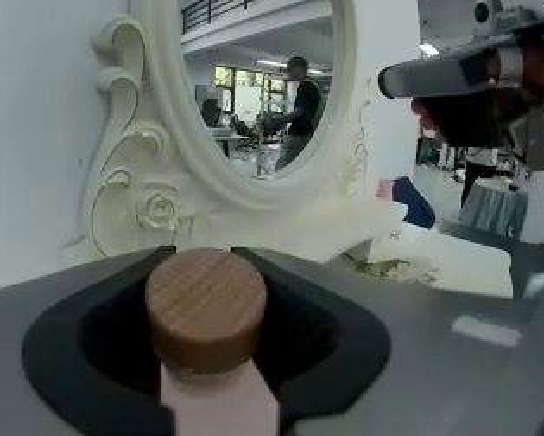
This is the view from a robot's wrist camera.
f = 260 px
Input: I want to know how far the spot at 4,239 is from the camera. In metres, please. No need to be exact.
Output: Around 0.22 metres
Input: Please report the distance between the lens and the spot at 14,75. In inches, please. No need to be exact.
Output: Around 6 inches
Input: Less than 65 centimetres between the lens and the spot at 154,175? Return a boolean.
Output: True
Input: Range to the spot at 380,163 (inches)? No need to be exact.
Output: Around 31 inches
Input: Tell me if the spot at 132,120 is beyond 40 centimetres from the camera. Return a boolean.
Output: False
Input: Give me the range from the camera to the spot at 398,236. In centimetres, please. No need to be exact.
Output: Around 68 centimetres
